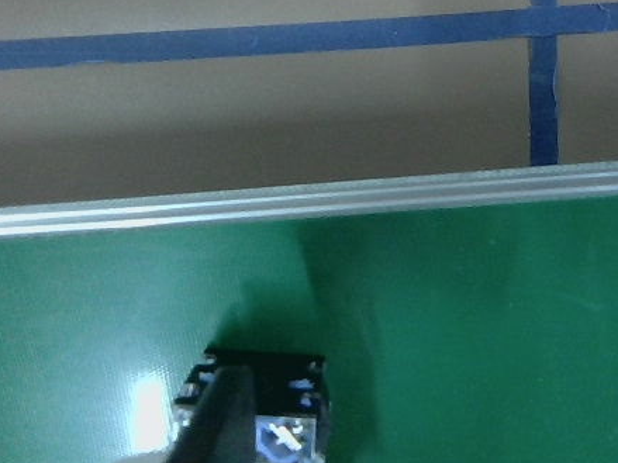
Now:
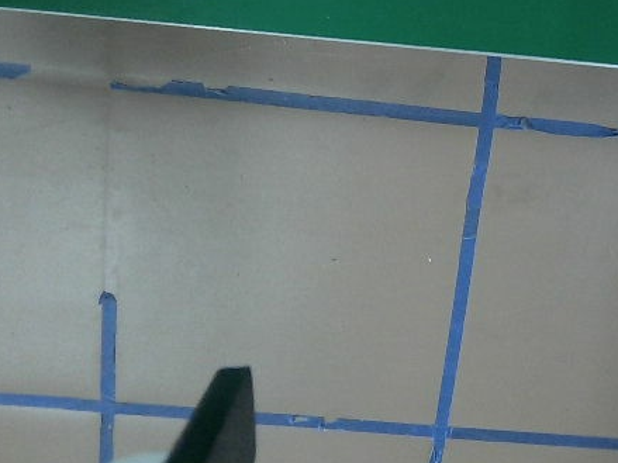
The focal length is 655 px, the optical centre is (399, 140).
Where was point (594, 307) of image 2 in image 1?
out of view
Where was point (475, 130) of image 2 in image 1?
out of view
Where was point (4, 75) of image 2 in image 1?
out of view
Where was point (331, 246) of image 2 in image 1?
out of view
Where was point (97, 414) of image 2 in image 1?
out of view
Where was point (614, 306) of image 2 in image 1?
out of view
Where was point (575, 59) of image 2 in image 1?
out of view
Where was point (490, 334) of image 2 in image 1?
out of view
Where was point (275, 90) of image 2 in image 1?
out of view
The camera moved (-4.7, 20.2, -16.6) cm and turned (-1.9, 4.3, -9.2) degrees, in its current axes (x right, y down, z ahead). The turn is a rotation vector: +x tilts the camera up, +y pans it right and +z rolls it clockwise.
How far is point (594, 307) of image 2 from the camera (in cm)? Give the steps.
Match in image 1: out of view, so can't triangulate
Depth: about 47.7 cm
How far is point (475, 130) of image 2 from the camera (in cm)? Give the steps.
Match in image 1: out of view, so can't triangulate
Depth: about 44.6 cm
